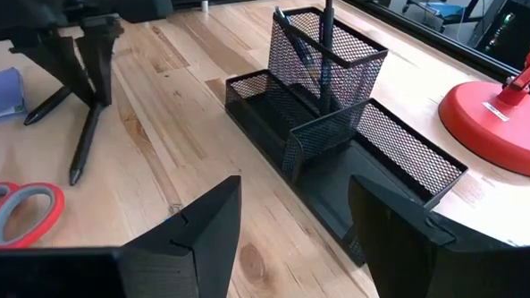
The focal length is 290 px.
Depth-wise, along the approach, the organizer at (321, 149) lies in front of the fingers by 163 mm.
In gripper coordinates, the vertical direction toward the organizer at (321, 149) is down.
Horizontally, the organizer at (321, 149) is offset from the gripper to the right.
